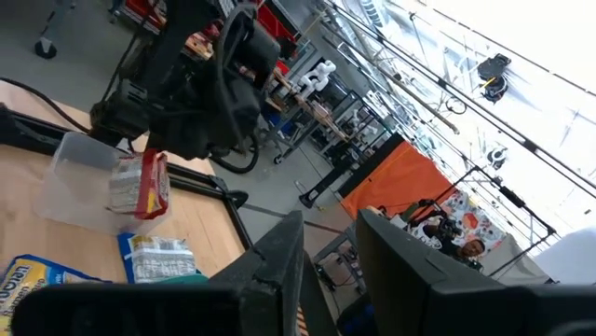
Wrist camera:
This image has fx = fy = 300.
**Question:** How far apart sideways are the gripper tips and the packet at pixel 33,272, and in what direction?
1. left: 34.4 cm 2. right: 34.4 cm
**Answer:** 1.

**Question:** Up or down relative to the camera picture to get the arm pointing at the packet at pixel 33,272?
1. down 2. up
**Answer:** 1.

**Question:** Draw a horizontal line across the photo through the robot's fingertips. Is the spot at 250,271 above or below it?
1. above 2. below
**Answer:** 2.

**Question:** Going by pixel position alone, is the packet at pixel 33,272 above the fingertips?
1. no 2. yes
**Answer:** 1.

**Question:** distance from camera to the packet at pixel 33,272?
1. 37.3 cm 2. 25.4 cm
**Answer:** 1.

